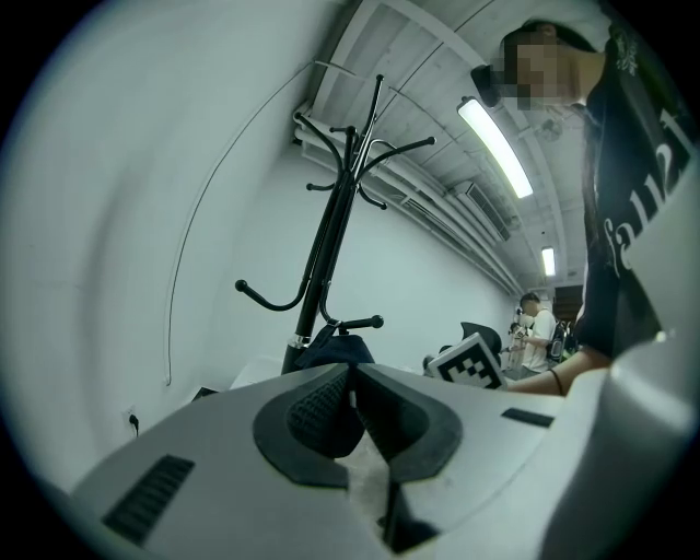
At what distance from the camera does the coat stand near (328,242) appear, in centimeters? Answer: 31.8 centimeters
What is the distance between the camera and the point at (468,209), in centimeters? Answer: 181.9 centimeters
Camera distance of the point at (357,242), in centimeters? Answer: 172.0 centimeters
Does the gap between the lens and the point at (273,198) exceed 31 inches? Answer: yep
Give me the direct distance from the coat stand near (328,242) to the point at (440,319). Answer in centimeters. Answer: 230.2 centimeters
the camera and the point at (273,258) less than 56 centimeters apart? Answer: nope
